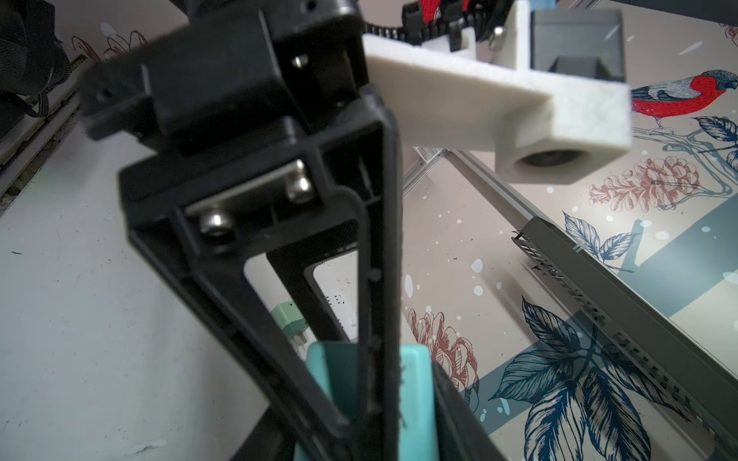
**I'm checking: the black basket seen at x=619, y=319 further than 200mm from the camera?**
yes

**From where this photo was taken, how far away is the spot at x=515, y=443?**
525mm

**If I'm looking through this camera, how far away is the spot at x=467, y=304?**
672mm

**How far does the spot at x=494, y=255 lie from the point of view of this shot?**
676mm

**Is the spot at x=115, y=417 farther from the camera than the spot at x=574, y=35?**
yes

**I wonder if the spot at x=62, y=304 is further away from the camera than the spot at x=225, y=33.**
yes

